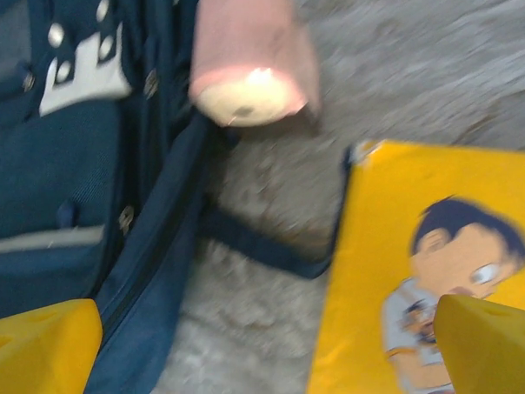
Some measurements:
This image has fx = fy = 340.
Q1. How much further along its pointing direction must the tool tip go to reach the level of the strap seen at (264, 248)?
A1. roughly 11.7 centimetres

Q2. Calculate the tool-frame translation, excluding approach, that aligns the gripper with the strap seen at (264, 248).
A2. left: 0.1 centimetres; down: 6.2 centimetres

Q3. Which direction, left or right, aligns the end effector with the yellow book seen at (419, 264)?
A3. right

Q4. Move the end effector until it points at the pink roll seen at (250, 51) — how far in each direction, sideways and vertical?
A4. left: 0.7 centimetres; up: 6.1 centimetres

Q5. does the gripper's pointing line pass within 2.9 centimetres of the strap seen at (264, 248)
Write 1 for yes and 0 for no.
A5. 0

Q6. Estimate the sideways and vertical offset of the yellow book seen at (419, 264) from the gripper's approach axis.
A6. right: 7.9 centimetres; down: 3.9 centimetres

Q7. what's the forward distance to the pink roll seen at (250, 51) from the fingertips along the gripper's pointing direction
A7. roughly 10.4 centimetres

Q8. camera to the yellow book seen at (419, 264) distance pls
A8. roughly 17.4 centimetres

